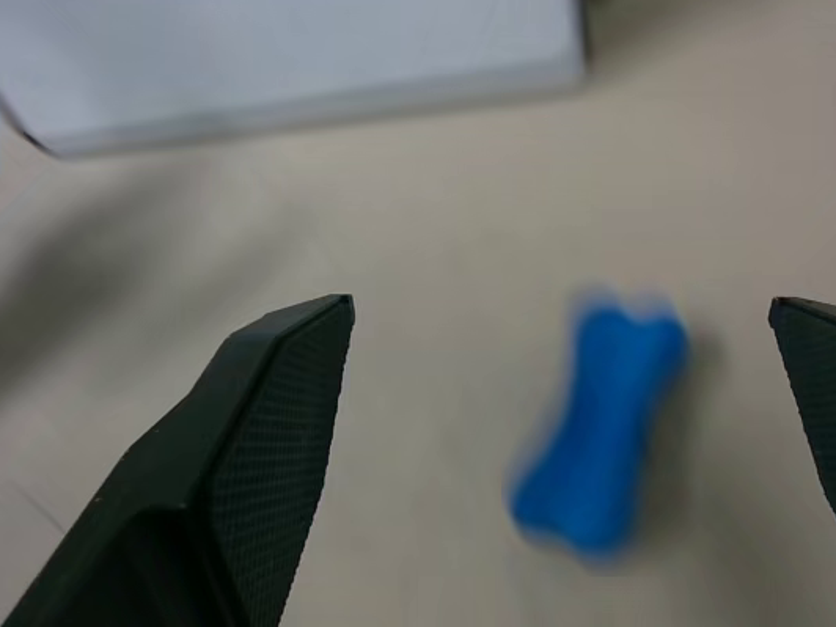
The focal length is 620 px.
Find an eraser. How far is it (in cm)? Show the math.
Pixel: (599, 417)
Endpoints: (562, 541), (640, 307)
Apparent size = √((640 − 562)² + (541 − 307)²) = 247 px
Real size ≈ 6.9 cm
Depth = focal length × real size / apparent size = 620 × 6.9 / 247 = 17.3 cm
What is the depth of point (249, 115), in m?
0.306
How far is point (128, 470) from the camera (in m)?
0.059
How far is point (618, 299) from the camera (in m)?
0.210
